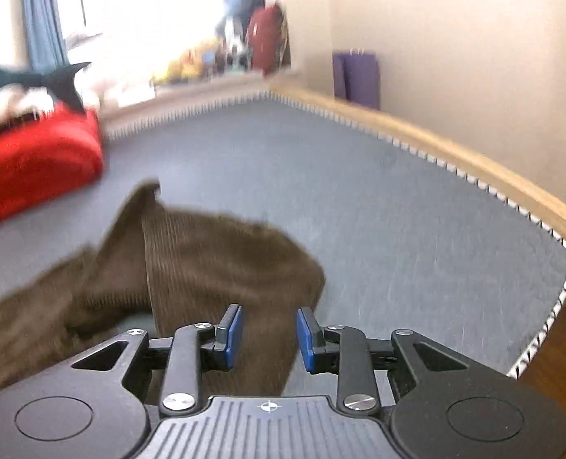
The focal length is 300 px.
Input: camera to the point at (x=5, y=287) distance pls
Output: I'd say 0.459 metres.
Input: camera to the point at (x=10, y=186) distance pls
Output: I'd say 0.650 metres.
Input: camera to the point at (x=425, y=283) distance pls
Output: I'd say 0.398 metres.
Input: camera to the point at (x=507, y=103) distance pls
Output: I'd say 0.740 metres.
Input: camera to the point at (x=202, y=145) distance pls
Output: I'd say 0.928 metres.
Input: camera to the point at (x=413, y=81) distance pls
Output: I'd say 1.067 metres.
